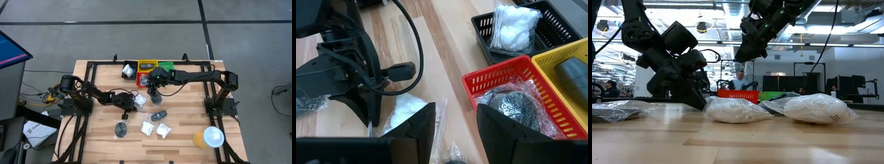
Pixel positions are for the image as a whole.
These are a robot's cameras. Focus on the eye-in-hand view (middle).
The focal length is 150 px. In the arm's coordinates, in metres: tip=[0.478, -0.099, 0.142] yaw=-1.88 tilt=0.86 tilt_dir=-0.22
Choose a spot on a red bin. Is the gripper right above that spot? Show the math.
Red bin: pixel (497, 82)
Going straight down, the gripper lands at: (458, 137)
Gap right in the image ≈ 0.071 m
Gap up in the image ≈ 0.089 m
Image right, in the arm's axes = (cos(yaw), sin(yaw)) = (cos(-1.88), sin(-1.88)) = (-0.304, -0.953)
Image up, in the arm's axes = (-sin(yaw), cos(yaw)) = (0.953, -0.304)
Move = gap right × image right + gap up × image up = 0.071 × (-0.304, -0.953) + 0.089 × (0.953, -0.304) = (0.063, -0.095) m
New position = tip + move = (0.478, -0.099) + (0.063, -0.095) = (0.541, -0.194) m
Distance to move = √(0.063² + (-0.095)²) = 0.114 m
Lined up (within 0.02 m)? 0.114 ≥ 0.02, so no
